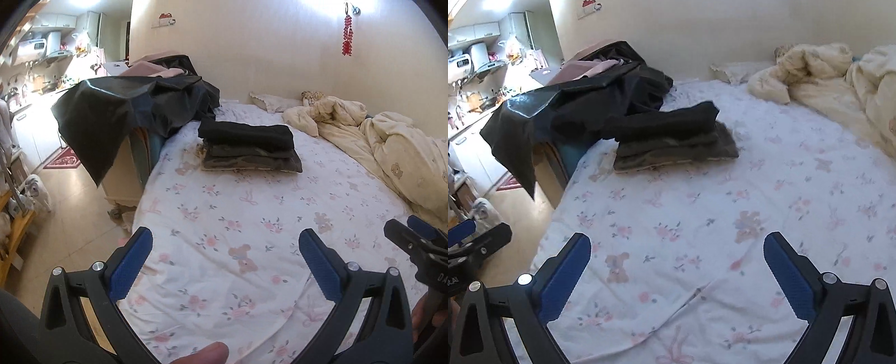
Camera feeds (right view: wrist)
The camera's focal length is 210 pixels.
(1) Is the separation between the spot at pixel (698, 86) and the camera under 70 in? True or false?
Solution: True.
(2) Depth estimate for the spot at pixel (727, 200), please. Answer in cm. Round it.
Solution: 43
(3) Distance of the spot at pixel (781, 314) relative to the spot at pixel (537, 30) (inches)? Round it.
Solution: 159
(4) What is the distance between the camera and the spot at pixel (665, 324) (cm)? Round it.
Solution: 24
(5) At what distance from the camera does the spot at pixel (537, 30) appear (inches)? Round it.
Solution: 87
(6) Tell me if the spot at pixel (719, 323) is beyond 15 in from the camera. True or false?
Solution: False.
